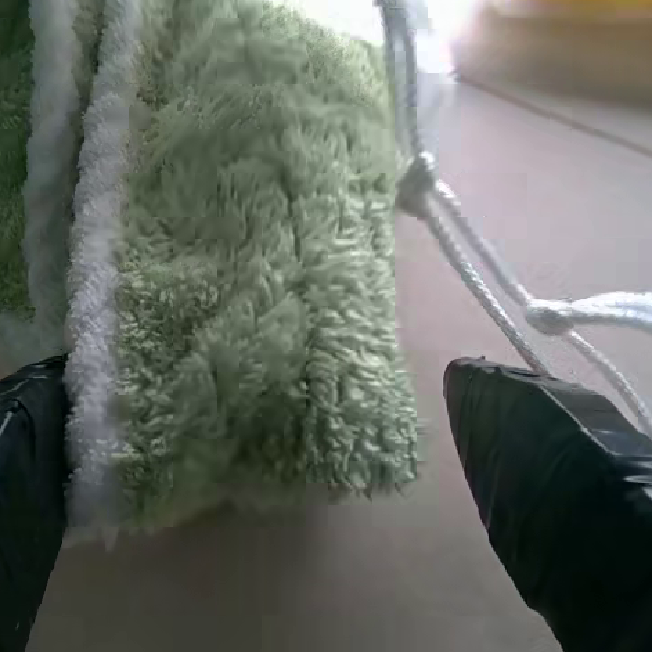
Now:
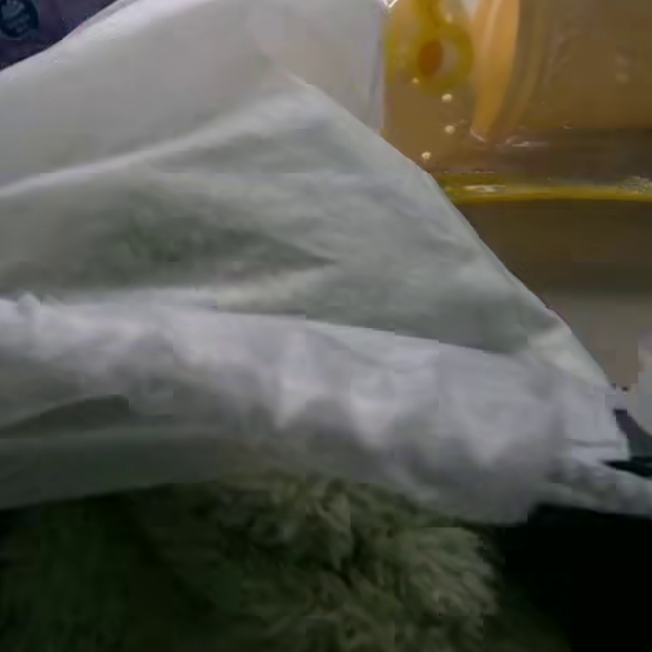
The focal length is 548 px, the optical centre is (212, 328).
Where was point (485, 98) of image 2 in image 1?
out of view
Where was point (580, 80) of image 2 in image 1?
out of view
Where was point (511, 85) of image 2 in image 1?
out of view
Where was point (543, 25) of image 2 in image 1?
out of view
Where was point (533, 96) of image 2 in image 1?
out of view
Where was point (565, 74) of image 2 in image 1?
out of view
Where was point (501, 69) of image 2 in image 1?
out of view
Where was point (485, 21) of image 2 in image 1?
out of view
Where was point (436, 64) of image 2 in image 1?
out of view
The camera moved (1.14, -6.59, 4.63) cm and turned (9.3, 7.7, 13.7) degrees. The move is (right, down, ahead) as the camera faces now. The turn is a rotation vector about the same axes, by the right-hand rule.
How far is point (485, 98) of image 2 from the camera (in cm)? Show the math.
Same point in image 1: out of view, so can't triangulate
Estimated depth ≈ 16.8 cm
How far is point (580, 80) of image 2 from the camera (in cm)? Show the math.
Same point in image 1: out of view, so can't triangulate
Estimated depth ≈ 16.3 cm
